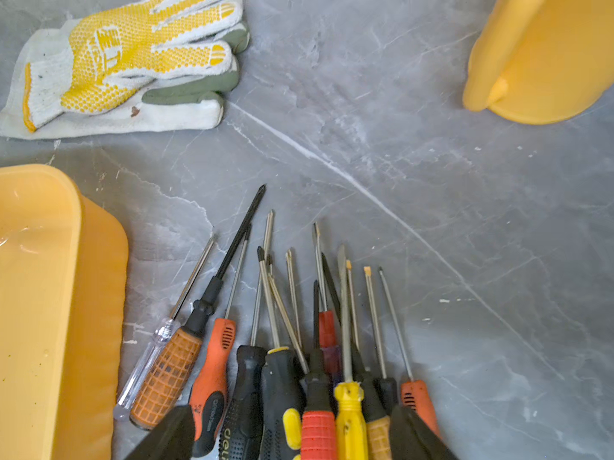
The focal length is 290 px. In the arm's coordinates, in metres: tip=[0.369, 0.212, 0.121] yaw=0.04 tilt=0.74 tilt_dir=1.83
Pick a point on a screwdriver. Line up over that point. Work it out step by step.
Screwdriver: pixel (162, 388)
Going straight down, the gripper lands at: (308, 386)
Gap right in the image ≈ -0.101 m
Gap up in the image ≈ -0.007 m
Image right, in the arm's axes = (cos(yaw), sin(yaw)) = (cos(0.04), sin(0.04)) = (0.999, 0.040)
Image up, in the arm's axes = (-sin(yaw), cos(yaw)) = (-0.040, 0.999)
Move = gap right · image right + gap up · image up = -0.101 · (0.999, 0.040) + (-0.007) · (-0.040, 0.999) = (-0.101, -0.011) m
Target = tip + move = (0.369, 0.212) + (-0.101, -0.011) = (0.268, 0.201) m
Length of the move = √((-0.101)² + (-0.011)²) = 0.102 m
Lined up before the move (within 0.02 m)? 0.102 ≥ 0.02, so no
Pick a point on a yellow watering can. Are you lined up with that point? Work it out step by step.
Yellow watering can: pixel (552, 52)
Going straight down, the gripper lands at: (308, 386)
Gap right in the image ≈ 0.151 m
Gap up in the image ≈ 0.182 m
Image right, in the arm's axes = (cos(yaw), sin(yaw)) = (cos(0.04), sin(0.04)) = (0.999, 0.040)
Image up, in the arm's axes = (-sin(yaw), cos(yaw)) = (-0.040, 0.999)
Move = gap right · image right + gap up · image up = 0.151 · (0.999, 0.040) + 0.182 · (-0.040, 0.999) = (0.144, 0.188) m
Target = tip + move = (0.369, 0.212) + (0.144, 0.188) = (0.513, 0.400) m
Length of the move = √(0.144² + 0.188²) = 0.237 m
Lined up (within 0.02 m)? 0.237 ≥ 0.02, so no
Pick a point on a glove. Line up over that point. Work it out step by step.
Glove: pixel (87, 68)
Going straight down, the gripper lands at: (308, 386)
Gap right in the image ≈ -0.214 m
Gap up in the image ≈ 0.261 m
Image right, in the arm's axes = (cos(yaw), sin(yaw)) = (cos(0.04), sin(0.04)) = (0.999, 0.040)
Image up, in the arm's axes = (-sin(yaw), cos(yaw)) = (-0.040, 0.999)
Move = gap right · image right + gap up · image up = -0.214 · (0.999, 0.040) + 0.261 · (-0.040, 0.999) = (-0.224, 0.252) m
Target = tip + move = (0.369, 0.212) + (-0.224, 0.252) = (0.145, 0.464) m
Length of the move = √((-0.224)² + 0.252²) = 0.337 m
Lined up before the move (within 0.02 m)? 0.337 ≥ 0.02, so no
